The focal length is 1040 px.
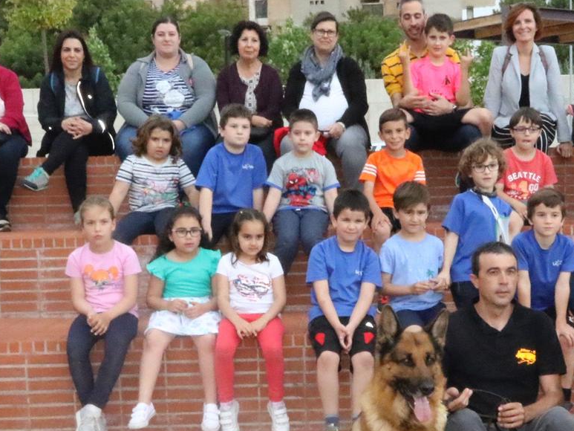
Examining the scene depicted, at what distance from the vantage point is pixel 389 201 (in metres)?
7.20

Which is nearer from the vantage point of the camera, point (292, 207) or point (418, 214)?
point (418, 214)

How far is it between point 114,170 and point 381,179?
276 cm

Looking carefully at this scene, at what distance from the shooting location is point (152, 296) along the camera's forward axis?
21.2 feet

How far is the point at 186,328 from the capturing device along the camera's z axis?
6.31 metres

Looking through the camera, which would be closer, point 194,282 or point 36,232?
point 194,282

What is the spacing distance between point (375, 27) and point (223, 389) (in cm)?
4002

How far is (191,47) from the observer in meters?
50.3

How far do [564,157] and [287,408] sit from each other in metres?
3.64

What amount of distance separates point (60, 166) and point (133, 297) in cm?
261

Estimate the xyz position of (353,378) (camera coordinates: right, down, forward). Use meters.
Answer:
(0.38, 0.93, 5.87)

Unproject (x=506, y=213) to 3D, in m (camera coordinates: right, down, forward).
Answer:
(1.37, -0.01, 6.44)

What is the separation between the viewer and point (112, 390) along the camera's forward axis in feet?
20.7

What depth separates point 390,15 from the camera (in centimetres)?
6164

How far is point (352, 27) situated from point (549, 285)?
41.0 metres

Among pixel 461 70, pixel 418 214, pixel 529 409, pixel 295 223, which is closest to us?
pixel 529 409

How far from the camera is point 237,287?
6.35 meters

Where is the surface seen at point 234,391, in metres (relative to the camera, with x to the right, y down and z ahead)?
(-0.32, 1.08, 6.39)

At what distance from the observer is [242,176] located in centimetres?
735

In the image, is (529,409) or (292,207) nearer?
(529,409)

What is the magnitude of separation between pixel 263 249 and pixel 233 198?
3.18 ft

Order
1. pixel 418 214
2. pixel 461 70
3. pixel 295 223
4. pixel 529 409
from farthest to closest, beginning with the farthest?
pixel 461 70 > pixel 295 223 > pixel 418 214 > pixel 529 409

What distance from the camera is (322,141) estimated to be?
811 cm
